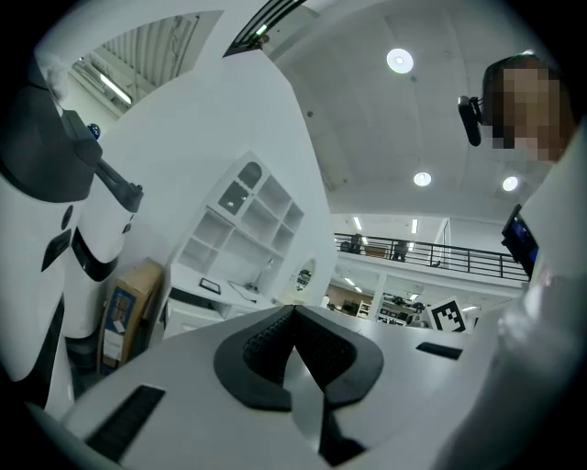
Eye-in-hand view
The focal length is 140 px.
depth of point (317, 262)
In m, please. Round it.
2.50m
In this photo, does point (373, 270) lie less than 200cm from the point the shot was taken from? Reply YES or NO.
NO
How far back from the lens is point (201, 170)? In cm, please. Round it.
107cm
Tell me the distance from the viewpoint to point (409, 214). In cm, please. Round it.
501cm
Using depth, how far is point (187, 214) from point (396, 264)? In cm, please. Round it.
498cm
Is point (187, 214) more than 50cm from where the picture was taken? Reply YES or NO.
YES
